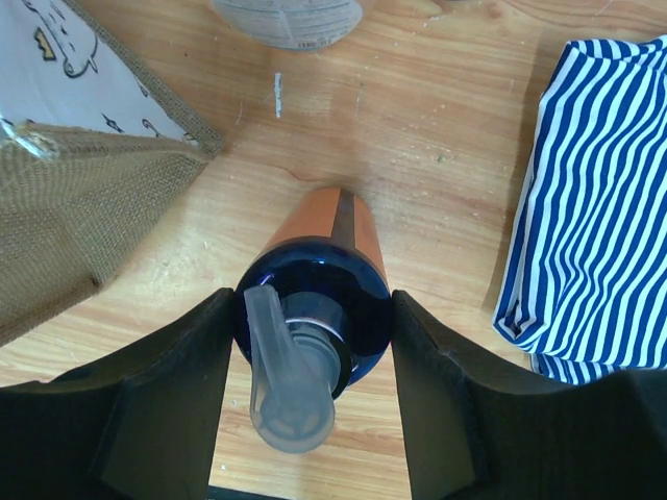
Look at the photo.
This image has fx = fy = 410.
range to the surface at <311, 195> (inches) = 9.6
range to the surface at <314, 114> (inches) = 9.8
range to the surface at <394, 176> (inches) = 10.2
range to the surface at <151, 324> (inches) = 11.1
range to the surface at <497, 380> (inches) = 2.8
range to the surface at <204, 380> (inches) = 4.3
